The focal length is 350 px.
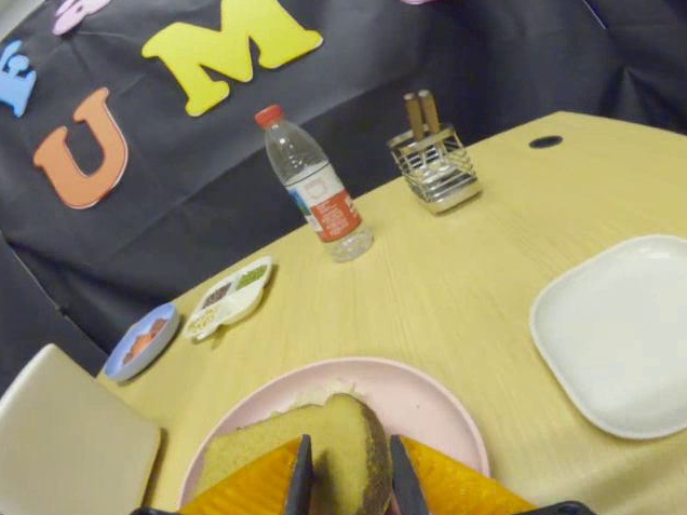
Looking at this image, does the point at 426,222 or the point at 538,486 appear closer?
the point at 538,486

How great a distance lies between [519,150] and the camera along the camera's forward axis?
527 mm

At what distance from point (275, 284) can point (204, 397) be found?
22.2cm

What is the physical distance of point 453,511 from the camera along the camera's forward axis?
7.0 centimetres

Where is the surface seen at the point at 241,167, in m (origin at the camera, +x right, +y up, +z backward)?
(-0.238, 0.243, -0.765)

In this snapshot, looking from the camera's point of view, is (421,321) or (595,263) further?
(421,321)

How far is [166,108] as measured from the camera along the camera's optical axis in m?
0.695

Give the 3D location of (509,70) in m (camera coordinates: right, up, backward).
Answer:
(0.384, 0.527, -0.643)

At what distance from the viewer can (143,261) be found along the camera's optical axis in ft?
2.725

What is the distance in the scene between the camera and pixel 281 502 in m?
0.082

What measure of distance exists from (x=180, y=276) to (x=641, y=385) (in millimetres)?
947

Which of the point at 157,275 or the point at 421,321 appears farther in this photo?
the point at 157,275

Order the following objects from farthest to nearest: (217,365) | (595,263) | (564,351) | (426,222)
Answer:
(426,222), (217,365), (595,263), (564,351)

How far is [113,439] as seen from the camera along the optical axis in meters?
0.222

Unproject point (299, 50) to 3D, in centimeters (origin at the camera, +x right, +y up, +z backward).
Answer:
(-10.4, 54.3, -64.7)

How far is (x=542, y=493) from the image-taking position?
9.8 cm

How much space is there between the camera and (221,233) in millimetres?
826

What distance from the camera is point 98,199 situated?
0.757m

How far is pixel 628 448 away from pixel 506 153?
570mm

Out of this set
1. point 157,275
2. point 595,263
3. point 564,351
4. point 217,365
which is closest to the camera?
point 564,351

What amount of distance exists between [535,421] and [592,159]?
432 millimetres

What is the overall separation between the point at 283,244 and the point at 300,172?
0.293 metres

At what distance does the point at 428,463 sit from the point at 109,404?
30.4 cm
